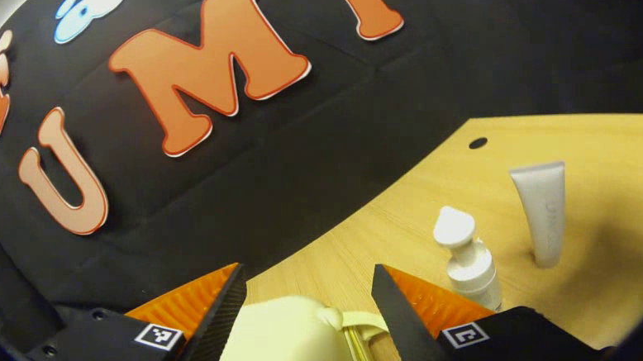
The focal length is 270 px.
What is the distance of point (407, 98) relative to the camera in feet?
2.04

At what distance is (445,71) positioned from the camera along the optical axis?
634 mm

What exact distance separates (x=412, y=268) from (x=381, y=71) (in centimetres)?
50.7

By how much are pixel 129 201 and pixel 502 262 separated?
2.475 ft

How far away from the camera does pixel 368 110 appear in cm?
60.5

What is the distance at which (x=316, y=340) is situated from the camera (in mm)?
227

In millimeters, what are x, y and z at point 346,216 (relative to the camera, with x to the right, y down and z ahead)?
(66, 106, 675)

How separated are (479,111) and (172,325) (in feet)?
2.92

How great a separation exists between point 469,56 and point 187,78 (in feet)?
2.58

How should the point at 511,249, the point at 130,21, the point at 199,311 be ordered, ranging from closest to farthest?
the point at 199,311 < the point at 511,249 < the point at 130,21

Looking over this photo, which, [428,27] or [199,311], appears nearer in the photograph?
[199,311]

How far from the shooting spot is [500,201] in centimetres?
39.1

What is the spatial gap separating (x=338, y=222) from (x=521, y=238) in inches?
17.85

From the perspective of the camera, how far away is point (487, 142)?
0.56m

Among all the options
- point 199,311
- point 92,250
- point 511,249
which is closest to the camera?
point 199,311

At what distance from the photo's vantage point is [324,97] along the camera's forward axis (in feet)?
1.89

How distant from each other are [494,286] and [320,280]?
1.246 ft

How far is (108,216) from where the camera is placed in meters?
0.50

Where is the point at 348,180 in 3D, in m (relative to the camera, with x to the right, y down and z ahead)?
(0.067, 0.001, 0.649)

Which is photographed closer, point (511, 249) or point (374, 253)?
point (511, 249)

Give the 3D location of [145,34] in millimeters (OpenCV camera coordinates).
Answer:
(-402, -373, 411)

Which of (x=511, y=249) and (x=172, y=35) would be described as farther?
(x=172, y=35)

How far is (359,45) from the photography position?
55.7 centimetres
